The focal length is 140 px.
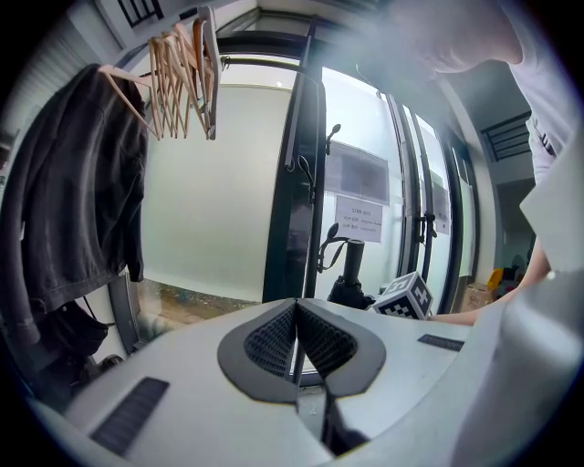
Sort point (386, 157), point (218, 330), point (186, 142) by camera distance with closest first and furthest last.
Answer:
point (218, 330) → point (186, 142) → point (386, 157)

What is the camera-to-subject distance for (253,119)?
58.2cm

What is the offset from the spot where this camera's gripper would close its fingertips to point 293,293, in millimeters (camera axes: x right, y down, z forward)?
(-9, 215, 466)

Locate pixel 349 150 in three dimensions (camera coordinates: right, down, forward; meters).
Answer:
(0.302, -0.451, 0.655)

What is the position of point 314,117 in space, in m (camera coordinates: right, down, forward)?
(0.106, -0.591, 0.578)

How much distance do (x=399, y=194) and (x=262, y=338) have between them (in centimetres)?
97.7

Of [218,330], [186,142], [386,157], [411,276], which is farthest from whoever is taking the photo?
[386,157]

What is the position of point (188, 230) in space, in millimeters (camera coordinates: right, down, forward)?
(-474, -10, 533)

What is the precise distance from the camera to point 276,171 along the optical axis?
0.560m

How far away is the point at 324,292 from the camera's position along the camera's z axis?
2.075 ft

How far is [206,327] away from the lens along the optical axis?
6.1cm

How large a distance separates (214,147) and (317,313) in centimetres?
77.3

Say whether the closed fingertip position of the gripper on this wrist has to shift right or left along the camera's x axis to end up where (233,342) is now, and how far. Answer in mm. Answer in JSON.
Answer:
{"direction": "left", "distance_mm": 37}

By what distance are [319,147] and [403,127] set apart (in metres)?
0.929

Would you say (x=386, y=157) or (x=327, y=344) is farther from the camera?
(x=386, y=157)

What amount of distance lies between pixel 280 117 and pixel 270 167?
317mm

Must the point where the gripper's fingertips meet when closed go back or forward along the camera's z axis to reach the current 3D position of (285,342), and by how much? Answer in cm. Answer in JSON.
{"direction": "back", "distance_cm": 2.5}

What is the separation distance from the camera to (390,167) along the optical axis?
705mm

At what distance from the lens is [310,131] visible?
57.9 cm

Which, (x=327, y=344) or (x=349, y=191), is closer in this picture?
(x=327, y=344)

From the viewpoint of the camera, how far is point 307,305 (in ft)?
0.310

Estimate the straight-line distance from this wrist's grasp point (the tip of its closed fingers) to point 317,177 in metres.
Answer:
0.257

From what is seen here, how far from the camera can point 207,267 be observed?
546 millimetres

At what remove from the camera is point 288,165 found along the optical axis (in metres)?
0.512

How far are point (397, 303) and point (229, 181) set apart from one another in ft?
2.249

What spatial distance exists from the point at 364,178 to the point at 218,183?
73.2 centimetres

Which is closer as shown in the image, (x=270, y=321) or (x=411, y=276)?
(x=270, y=321)
